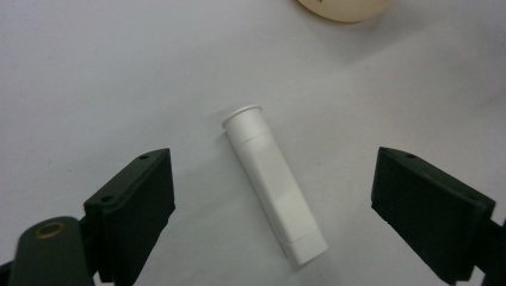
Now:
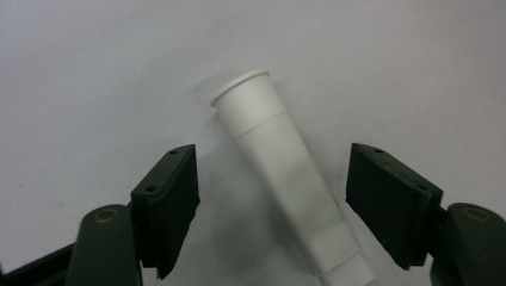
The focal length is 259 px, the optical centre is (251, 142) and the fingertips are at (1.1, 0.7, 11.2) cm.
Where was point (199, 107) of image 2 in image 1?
[211, 129]
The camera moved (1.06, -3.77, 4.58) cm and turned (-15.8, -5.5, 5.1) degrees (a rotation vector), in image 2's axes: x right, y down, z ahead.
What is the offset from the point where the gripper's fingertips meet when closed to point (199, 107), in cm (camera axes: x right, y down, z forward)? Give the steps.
Match in image 1: (211, 129)
Lens distortion: small
With the camera's turn undone = (211, 129) rotated by (15.8, 5.5, -5.1) degrees = (231, 58)
Shift in y = 58 - 107 = -49 px
Pixels from centre = 58 - 142 = -84 px
Depth = (focal length * move down - pixels from centre * move ahead) / shift = (259 * (-3.77) - (-84) * 4.58) / (-49) = (-976.43 - (-384.72)) / (-49) = -591.71 / (-49) = 12.1 cm
Right of the camera = (x - centre x) * depth / focal length = (199 - 251) * 12.1 / 259 = -2.4 cm
Down from the camera = (y - centre y) * depth / focal length = (107 - 142) * 12.1 / 259 = -1.6 cm
From the fingertips = (right, down, depth) - fingertips = (-2.4, -1.6, 12.1) - (1.1, 0.7, 11.2) = (-3.5, -2.3, 0.9) cm
Is that point where the fingertips would close? no
